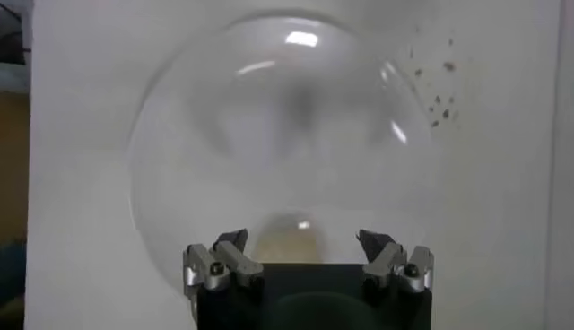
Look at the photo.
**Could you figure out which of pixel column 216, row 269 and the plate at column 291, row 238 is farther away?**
The plate at column 291, row 238

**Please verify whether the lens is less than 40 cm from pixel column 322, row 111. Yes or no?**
Yes

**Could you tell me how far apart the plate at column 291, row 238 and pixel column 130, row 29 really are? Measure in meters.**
0.261 m

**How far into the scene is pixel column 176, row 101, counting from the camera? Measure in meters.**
0.286 m

